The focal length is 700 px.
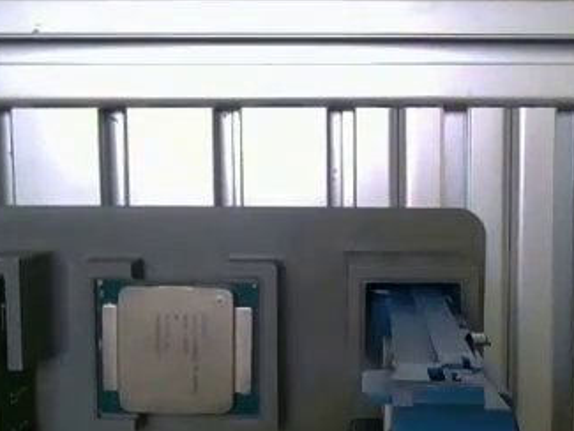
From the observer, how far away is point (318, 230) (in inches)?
9.51

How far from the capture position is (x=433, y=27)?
24.3 centimetres

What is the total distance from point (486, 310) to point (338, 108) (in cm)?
9.0

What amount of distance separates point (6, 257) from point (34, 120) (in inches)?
2.06

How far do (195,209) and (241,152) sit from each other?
0.026 meters

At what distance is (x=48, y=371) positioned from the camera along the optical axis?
0.797 feet

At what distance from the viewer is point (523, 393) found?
0.801 feet

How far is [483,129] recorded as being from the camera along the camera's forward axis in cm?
24.5

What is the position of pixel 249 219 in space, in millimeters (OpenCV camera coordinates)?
(-12, 2, 245)

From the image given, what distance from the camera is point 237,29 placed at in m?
0.247

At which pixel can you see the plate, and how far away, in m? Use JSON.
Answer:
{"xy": [318, 241], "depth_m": 0.241}

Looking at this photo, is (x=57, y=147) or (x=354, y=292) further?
(x=57, y=147)

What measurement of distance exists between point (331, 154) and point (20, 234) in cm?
10.9

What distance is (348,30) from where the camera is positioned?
9.64 inches

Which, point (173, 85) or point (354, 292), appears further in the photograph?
point (173, 85)

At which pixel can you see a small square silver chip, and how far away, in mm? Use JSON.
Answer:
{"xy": [177, 348], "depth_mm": 234}

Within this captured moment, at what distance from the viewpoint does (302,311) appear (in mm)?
239

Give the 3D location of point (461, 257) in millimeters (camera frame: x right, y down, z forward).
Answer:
(61, 14, 237)
